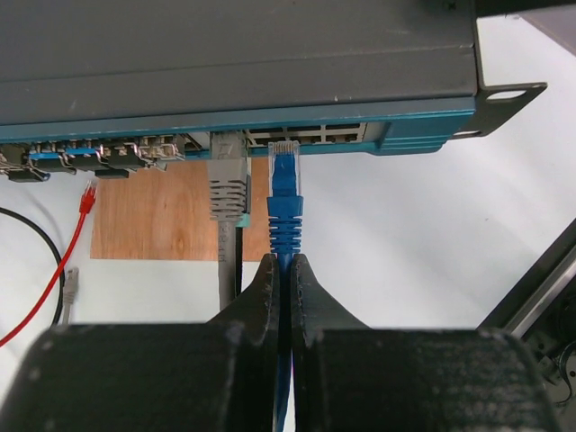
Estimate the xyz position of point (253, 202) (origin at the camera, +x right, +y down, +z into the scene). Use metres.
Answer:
(-0.045, -0.019, 0.423)

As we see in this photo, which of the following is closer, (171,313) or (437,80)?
(437,80)

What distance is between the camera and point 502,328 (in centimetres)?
39.4

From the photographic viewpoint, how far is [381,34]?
0.11m

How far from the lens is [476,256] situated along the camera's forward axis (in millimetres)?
405

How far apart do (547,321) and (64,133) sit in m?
0.47

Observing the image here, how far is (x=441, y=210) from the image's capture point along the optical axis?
0.41 metres

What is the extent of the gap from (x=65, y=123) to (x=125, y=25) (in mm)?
40

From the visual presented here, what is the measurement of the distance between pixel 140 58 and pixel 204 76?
0.02 meters

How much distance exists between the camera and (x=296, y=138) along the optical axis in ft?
0.46

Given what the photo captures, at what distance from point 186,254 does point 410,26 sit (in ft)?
1.19

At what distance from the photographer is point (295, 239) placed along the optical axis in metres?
0.14

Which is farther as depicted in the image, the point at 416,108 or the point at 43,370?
the point at 416,108

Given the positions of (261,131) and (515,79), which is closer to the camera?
(261,131)

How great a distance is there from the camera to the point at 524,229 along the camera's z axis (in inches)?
15.97

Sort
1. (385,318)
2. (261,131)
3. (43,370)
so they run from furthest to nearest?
(385,318) → (261,131) → (43,370)

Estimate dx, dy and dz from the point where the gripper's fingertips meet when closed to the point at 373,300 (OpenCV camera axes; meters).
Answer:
(0.096, 0.076, 0.255)

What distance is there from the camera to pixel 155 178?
43.3 cm

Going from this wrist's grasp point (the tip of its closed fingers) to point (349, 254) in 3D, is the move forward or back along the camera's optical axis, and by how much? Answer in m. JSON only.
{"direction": "forward", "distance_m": 0.265}

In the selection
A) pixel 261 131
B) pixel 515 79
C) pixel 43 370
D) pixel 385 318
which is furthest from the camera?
pixel 515 79

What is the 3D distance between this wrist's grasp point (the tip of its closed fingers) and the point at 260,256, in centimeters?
26.8

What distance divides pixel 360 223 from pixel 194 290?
213 mm

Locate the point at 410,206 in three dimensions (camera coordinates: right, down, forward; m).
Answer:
(0.142, -0.014, 0.417)

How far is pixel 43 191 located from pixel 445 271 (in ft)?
1.68

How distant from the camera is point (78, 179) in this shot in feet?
1.47

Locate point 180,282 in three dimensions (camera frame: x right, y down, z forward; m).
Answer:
(-0.133, 0.076, 0.422)

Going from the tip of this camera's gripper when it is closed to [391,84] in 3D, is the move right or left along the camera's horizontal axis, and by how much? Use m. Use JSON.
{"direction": "right", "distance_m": 0.033}
